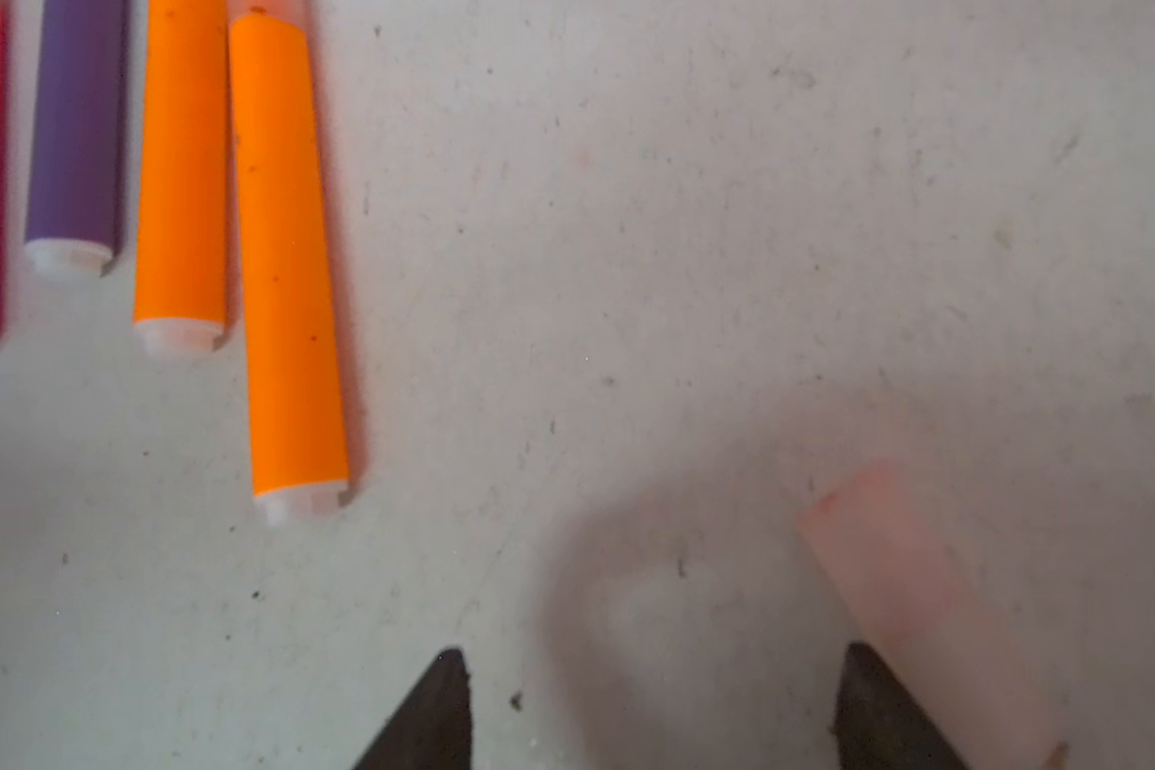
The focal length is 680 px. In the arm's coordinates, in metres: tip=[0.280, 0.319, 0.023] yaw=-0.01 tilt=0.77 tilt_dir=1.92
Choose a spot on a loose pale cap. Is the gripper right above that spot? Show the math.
Loose pale cap: at (921, 595)
Spot straight below the gripper: (661, 661)
Error right in the image ~ 0.039 m
Error up in the image ~ 0.010 m
Image right, in the arm's axes = (cos(yaw), sin(yaw)) = (cos(-0.01), sin(-0.01)) = (1.000, -0.010)
Image up, in the arm's axes = (-sin(yaw), cos(yaw)) = (0.010, 1.000)
Move = error right * image right + error up * image up = 0.039 * (1.000, -0.010) + 0.010 * (0.010, 1.000) = (0.039, 0.010) m
Goal = tip + move = (0.280, 0.319) + (0.039, 0.010) = (0.319, 0.329) m
Length of the move = sqrt(0.039**2 + 0.010**2) = 0.040 m
Lined up (within 0.02 m)? 0.040 >= 0.02, so no
